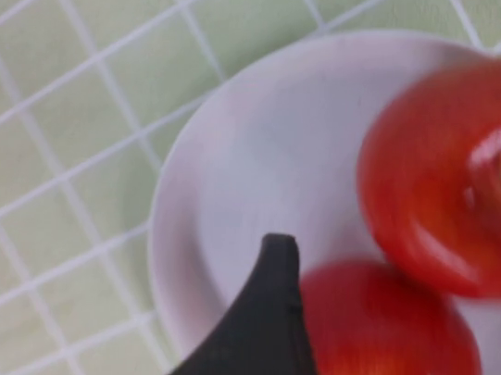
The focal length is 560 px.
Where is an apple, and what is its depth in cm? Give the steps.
Position in the image: (457, 159)
Opposite edges: (455, 68), (455, 293)
Apparent span = 293 - 68 = 225 px
Physical span ≈ 7.0 cm
Depth = focal length × physical span / apparent span = 560 × 7.0 / 225 = 17.4 cm
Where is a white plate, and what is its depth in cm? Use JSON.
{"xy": [261, 162], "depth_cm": 25.7}
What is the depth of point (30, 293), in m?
0.311
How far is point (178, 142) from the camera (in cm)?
25.0
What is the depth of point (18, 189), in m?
0.304
